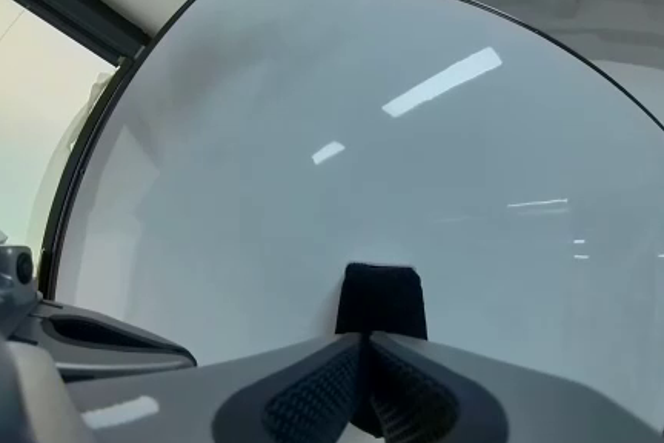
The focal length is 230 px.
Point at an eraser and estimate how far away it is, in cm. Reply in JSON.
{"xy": [381, 296], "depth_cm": 15.9}
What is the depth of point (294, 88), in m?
0.233
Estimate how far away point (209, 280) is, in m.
0.182
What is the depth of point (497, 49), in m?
0.299
